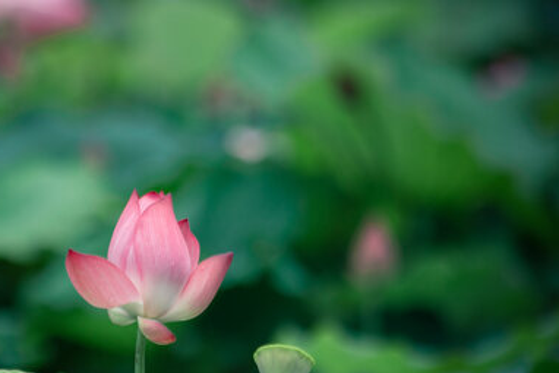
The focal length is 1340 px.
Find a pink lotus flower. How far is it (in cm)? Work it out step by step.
Pixel: (149, 269)
Edge pixels: (66, 268), (226, 271)
Apparent span = √((226 - 66)² + (271 - 268)²) = 160 px
Physical span ≈ 14.2 cm
Depth = focal length · physical span / apparent span = 1340 · 14.2 / 160 = 118.9 cm
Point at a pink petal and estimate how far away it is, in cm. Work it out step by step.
Pixel: (160, 258)
Edge pixels: (160, 201), (160, 315)
Apparent span = 315 - 201 = 114 px
Physical span ≈ 10.1 cm
Depth = focal length · physical span / apparent span = 1340 · 10.1 / 114 = 118.7 cm
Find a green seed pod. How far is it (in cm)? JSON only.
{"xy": [283, 369], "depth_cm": 117.8}
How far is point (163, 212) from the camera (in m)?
1.177
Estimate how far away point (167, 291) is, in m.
1.202
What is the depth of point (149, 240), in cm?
118.4
